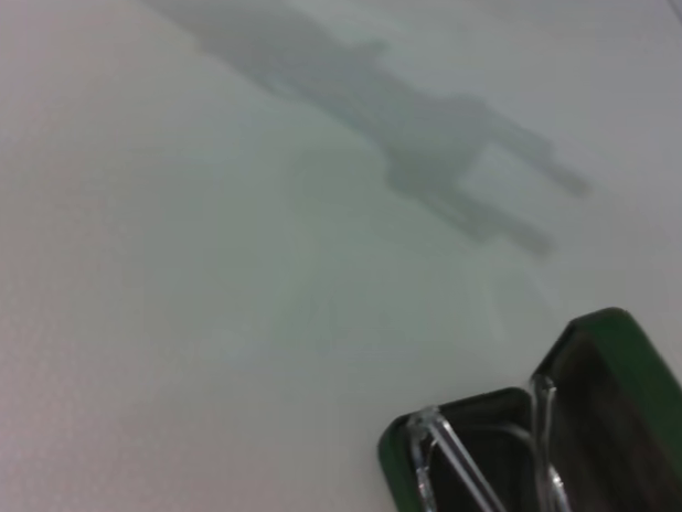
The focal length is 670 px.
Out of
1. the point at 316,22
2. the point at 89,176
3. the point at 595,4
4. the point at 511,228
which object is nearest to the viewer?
the point at 89,176

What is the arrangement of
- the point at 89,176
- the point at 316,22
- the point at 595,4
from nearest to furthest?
1. the point at 89,176
2. the point at 316,22
3. the point at 595,4

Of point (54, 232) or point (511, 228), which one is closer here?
point (54, 232)

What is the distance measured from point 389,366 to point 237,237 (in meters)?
0.08

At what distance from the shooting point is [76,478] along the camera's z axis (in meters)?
0.20

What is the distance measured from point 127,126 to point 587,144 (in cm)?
26.0

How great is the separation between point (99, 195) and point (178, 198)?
0.099 feet

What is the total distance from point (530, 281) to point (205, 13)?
0.734ft

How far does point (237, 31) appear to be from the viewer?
0.36m

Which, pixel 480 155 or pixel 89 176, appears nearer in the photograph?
pixel 89 176

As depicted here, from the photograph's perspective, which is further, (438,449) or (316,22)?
(316,22)

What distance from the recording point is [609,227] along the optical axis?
0.35 meters

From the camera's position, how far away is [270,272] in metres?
0.27

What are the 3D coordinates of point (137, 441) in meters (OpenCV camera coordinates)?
(-0.065, 0.059, 0.216)

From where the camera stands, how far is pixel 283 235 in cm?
28.5

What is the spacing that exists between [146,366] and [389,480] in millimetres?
91

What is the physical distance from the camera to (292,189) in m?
0.30

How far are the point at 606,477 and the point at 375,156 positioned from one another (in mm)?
183

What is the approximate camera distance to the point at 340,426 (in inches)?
9.44

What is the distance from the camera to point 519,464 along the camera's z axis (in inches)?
9.32

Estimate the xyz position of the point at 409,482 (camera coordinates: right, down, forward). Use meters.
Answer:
(0.023, 0.075, 0.221)

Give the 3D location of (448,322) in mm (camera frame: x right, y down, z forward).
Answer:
(46, 28, 284)

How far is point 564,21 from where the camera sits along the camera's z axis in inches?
19.06
